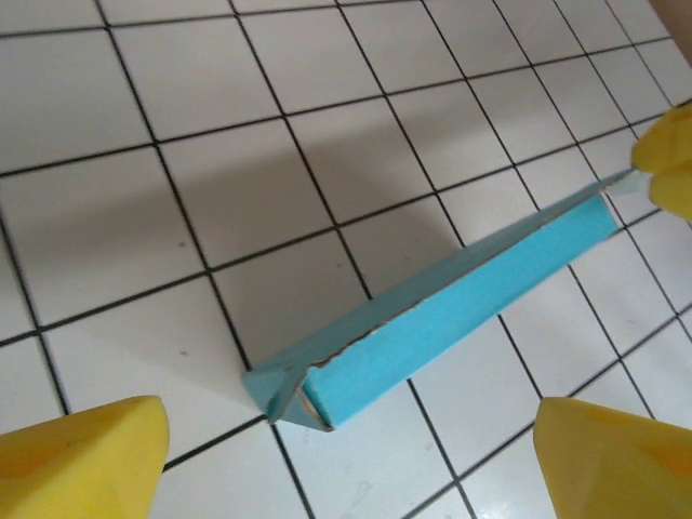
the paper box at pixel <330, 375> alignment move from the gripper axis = 0.7 centimetres left; 3.7 centimetres down
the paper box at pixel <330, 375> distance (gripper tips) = 6.7 centimetres
